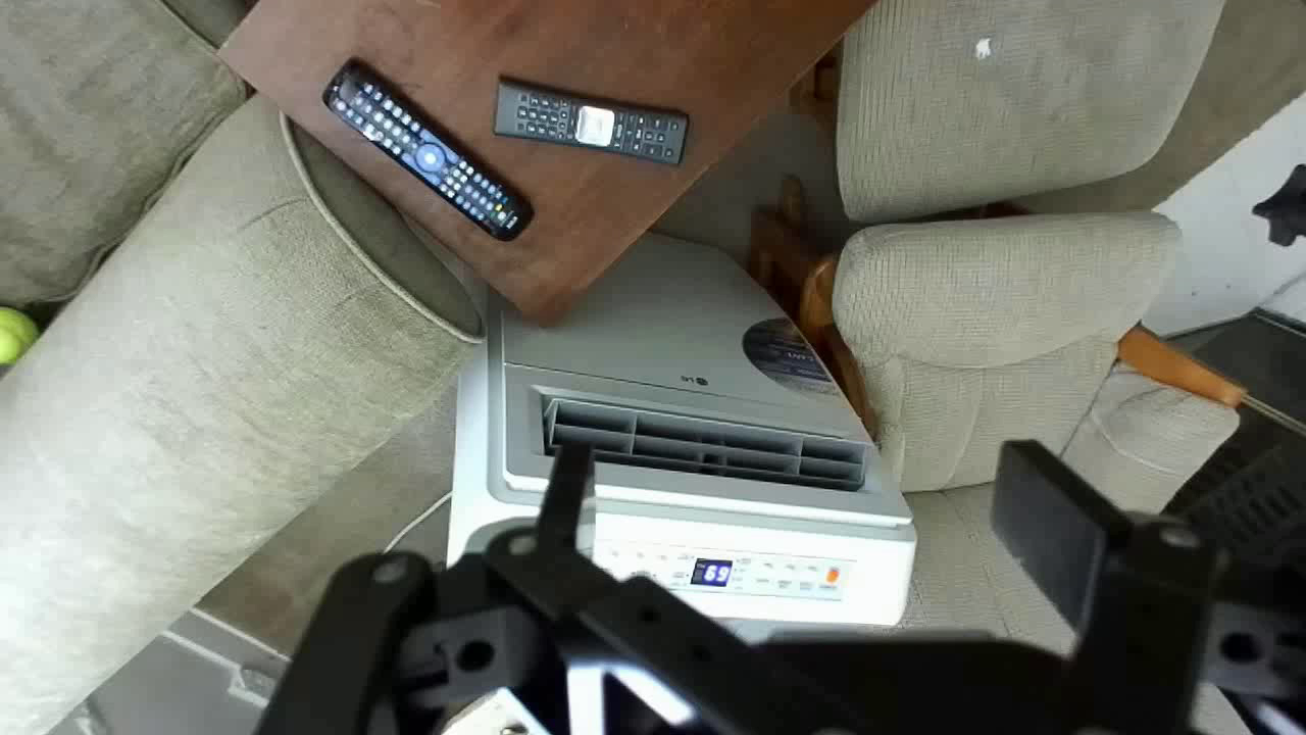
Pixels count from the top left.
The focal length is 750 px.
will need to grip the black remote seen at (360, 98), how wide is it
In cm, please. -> Around 5.0 centimetres.
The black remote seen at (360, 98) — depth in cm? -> Around 68.7 centimetres.
